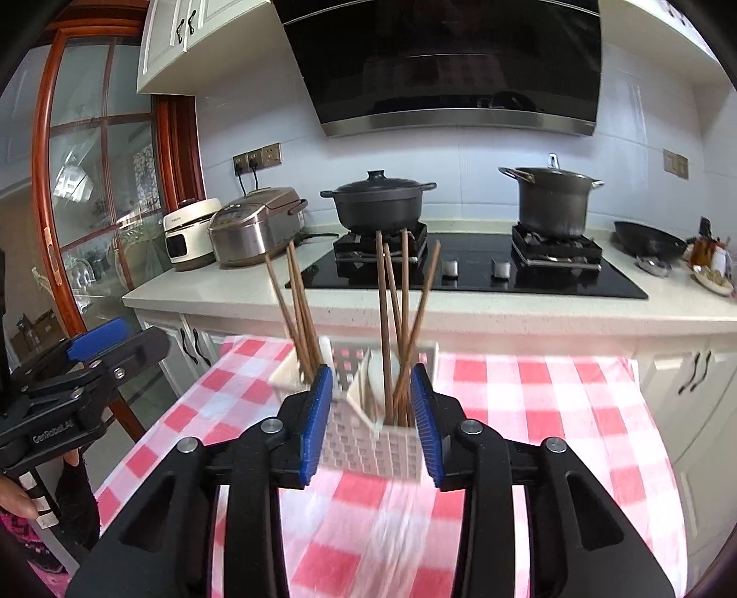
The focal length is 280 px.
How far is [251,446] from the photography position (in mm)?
70

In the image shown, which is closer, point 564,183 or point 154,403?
point 564,183

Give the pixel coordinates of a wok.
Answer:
(650,239)

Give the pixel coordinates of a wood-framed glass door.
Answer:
[92,184]

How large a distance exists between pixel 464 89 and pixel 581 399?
0.81m

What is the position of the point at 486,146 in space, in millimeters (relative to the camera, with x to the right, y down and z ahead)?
(387, -529, 787)

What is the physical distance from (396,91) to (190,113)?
3.429 feet

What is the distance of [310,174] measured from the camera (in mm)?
999

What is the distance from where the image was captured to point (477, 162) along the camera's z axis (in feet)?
2.69

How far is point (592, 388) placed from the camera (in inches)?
13.37

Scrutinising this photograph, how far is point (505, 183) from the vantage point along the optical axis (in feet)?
2.71

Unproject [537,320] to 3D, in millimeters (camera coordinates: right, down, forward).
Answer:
(267, 26, 399)

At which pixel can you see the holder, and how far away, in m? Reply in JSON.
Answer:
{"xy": [373, 446], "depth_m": 0.251}

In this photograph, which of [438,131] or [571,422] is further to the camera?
[438,131]

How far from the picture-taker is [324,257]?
75.0 cm

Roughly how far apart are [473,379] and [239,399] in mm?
390

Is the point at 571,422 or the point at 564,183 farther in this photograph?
the point at 564,183

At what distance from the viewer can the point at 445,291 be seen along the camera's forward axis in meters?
0.50

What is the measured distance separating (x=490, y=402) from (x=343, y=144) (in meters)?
0.95

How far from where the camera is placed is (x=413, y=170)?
2.947 ft
